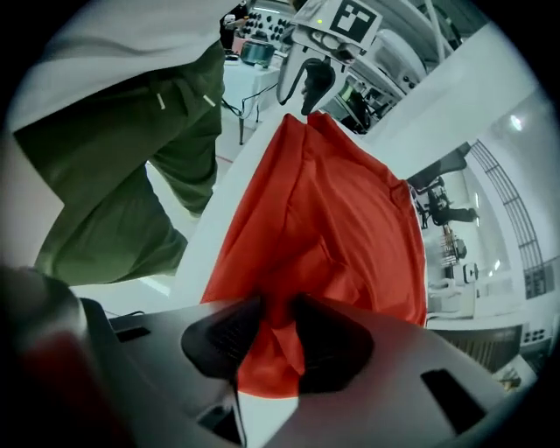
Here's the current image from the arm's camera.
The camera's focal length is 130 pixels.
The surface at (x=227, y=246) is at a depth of 130 mm.
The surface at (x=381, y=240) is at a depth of 176 mm.
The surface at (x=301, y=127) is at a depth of 213 mm.
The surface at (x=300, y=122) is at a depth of 219 mm.
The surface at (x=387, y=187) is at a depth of 230 mm.
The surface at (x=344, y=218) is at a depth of 165 mm.
